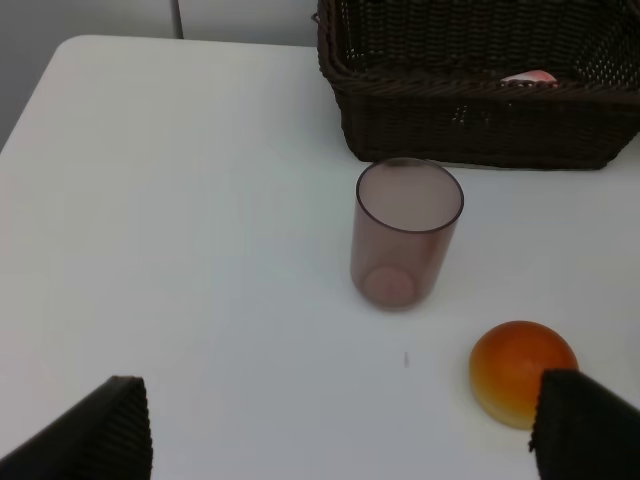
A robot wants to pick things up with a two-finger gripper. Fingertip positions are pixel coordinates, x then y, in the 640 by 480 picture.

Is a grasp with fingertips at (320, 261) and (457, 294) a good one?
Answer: No

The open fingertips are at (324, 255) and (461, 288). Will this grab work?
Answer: No

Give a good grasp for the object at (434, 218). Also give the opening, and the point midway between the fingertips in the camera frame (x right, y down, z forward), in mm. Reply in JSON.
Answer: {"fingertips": [[339, 209], [468, 237]], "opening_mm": 90, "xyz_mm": [58, -10, 418]}

